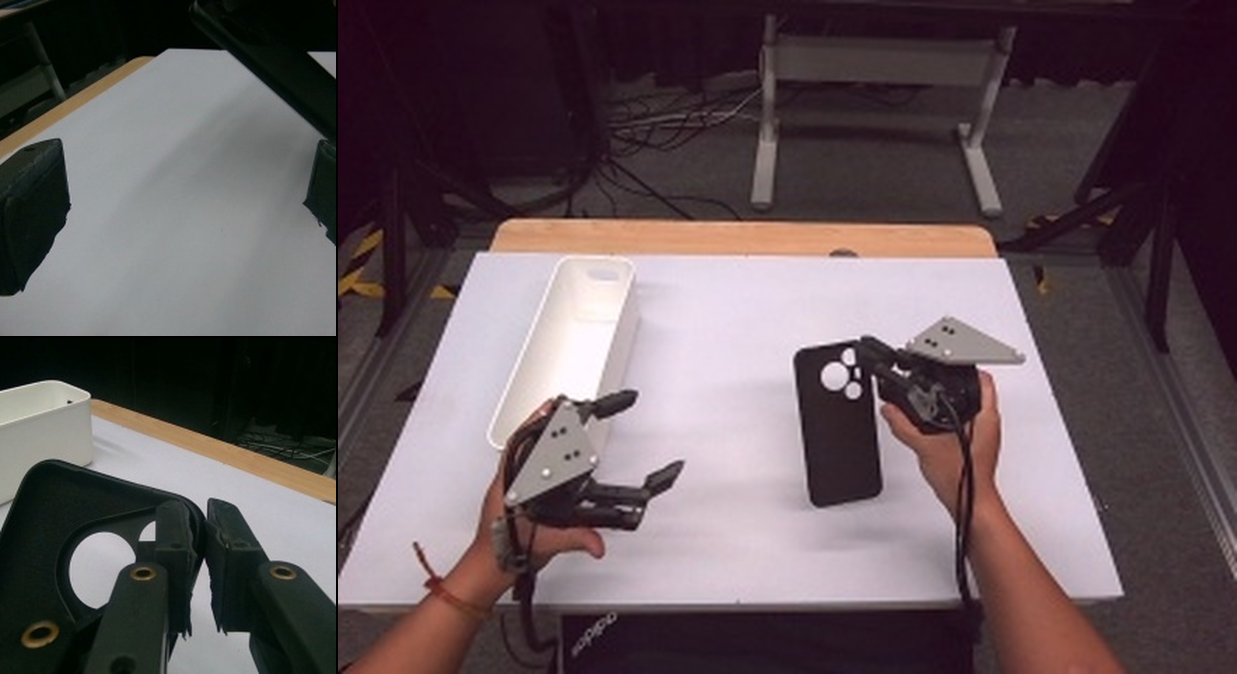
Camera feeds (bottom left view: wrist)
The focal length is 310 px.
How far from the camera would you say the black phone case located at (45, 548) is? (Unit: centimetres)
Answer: Around 9.2 cm
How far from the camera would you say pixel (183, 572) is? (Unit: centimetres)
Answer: Around 7.7 cm
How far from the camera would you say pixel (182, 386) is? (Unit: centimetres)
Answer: Around 159.0 cm
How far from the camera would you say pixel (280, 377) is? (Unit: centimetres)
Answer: Around 192.2 cm
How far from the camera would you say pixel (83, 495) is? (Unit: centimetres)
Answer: Around 9.4 cm
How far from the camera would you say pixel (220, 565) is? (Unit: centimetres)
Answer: Around 8.2 cm
